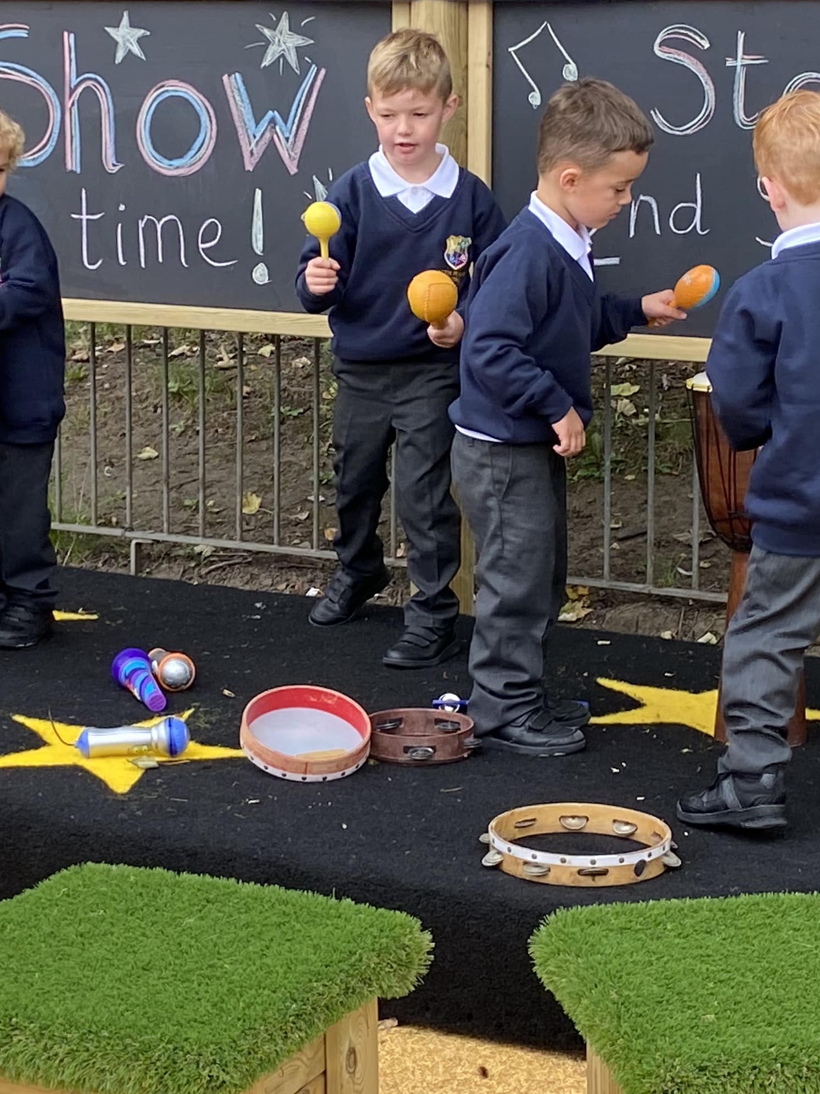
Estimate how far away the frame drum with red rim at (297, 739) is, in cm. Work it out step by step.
Opposite edges: (239, 733), (370, 733)
True size: about 29.2 cm
Size in pixels = 370 - 239 = 131 px
Focal length: about 2170 px
Distance from the camera = focal length * true size / size in pixels = 2170 * 29.2 / 131 = 483.7 cm
